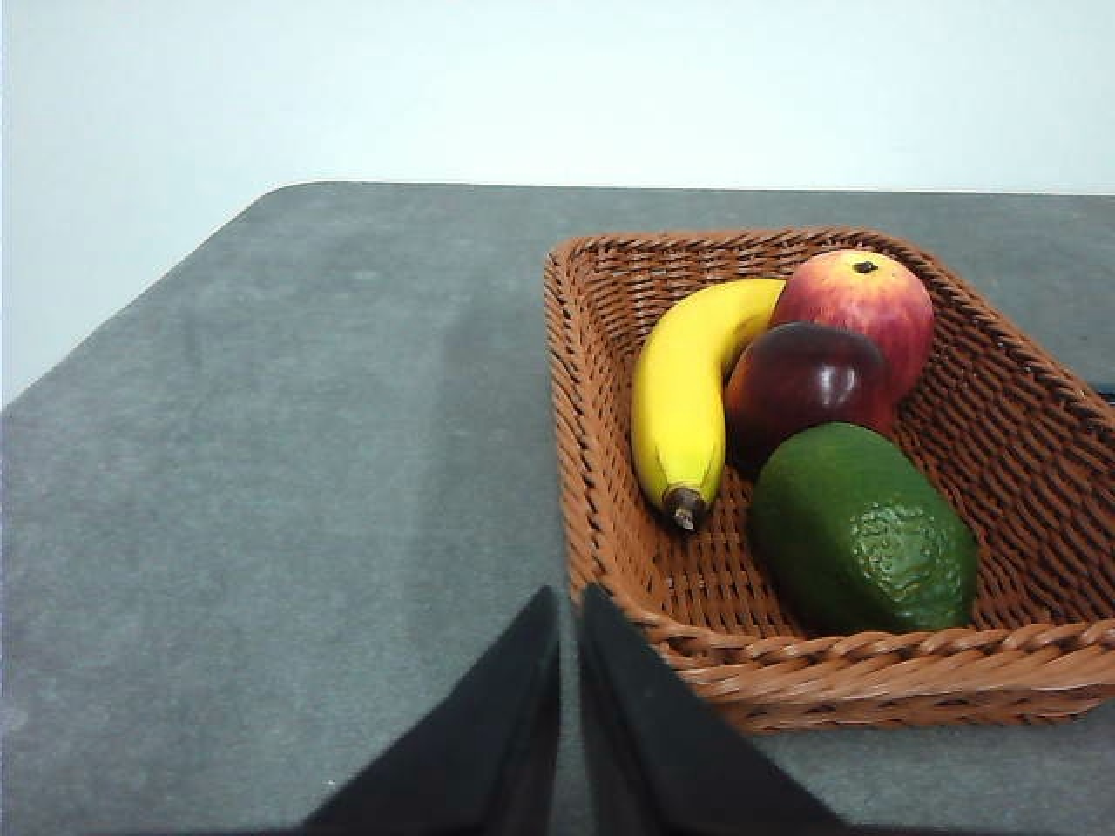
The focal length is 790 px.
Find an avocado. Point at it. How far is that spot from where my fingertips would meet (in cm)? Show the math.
Where the fingertips would meet: at (576, 608), depth ≈ 12.3 cm
Avocado: at (863, 532), depth ≈ 23.8 cm
Ahead = object depth - fingertip depth = 23.8 - 12.3 = 11.5 cm
Right of the fingertips ≈ 8.7 cm
Down from the fingertips ≈ 0.4 cm
Distance = √(ahead² + right² + down²) = √(11.5² + 8.7² + 0.4²) = 14.4 cm
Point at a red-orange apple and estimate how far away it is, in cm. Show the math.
Position in the image: (858, 302)
Edge pixels: (804, 263), (921, 371)
Size in the image = √((921 - 804)² + (371 - 263)²) = 159 px
True size ≈ 6.9 cm
Distance from the camera = focal length · true size / size in the image = 790 · 6.9 / 159 = 34.3 cm
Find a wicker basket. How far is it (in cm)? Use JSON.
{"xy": [593, 420], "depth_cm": 28.0}
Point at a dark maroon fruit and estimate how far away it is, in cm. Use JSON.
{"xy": [810, 385], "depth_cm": 30.0}
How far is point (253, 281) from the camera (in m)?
0.532
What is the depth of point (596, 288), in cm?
41.9
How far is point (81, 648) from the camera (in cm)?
26.9
